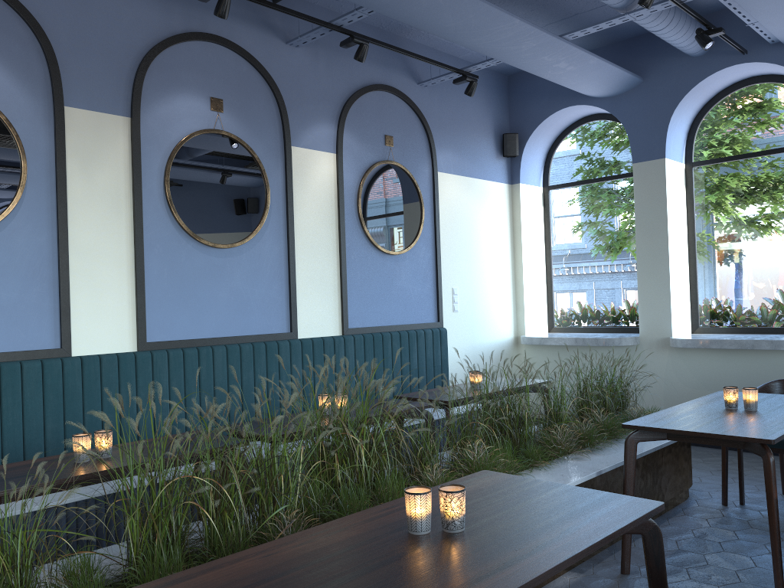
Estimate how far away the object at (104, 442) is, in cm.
308.1
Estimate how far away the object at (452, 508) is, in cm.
194.4
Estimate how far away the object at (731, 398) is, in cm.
377.8
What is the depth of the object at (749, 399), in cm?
371.3
